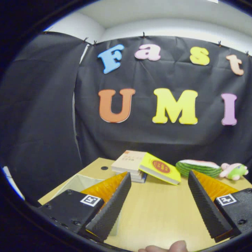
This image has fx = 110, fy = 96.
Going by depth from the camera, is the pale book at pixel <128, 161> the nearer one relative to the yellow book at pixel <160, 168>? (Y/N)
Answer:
N
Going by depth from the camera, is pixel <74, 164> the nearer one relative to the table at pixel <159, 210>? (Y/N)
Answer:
N
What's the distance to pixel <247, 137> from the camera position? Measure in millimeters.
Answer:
544 mm
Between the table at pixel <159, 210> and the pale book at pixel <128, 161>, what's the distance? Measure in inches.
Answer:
15.0 in
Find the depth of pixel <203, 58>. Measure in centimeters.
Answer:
61.6 cm
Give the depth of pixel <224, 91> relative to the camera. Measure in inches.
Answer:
23.5 in
